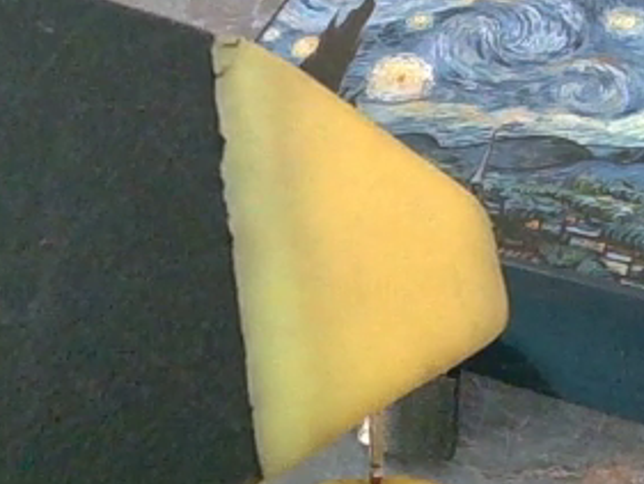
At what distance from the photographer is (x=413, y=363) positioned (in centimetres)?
8.5

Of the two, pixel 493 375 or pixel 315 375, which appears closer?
pixel 315 375

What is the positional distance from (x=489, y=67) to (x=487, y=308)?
0.21 m

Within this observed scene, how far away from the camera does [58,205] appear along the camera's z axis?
2.50 inches

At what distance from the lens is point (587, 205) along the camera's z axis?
0.24m

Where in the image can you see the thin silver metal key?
[374, 453]

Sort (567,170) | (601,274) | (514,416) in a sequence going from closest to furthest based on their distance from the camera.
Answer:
(601,274)
(567,170)
(514,416)

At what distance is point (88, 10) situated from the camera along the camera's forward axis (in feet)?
0.22

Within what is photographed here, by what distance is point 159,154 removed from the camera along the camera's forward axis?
0.07 metres

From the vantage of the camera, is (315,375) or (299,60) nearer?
(315,375)

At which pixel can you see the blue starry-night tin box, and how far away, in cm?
[560, 127], 26.2 cm

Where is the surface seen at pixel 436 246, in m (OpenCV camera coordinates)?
(0.011, 0.000, 0.086)

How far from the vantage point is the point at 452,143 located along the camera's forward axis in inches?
10.53

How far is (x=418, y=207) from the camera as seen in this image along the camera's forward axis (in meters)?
0.09

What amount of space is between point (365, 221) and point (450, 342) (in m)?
0.02

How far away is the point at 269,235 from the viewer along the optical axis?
0.246 feet

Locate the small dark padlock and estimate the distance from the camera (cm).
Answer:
(425,416), 28.6 cm

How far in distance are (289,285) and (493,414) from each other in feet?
0.76

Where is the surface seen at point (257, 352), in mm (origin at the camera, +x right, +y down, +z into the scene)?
(-5, 9, 75)
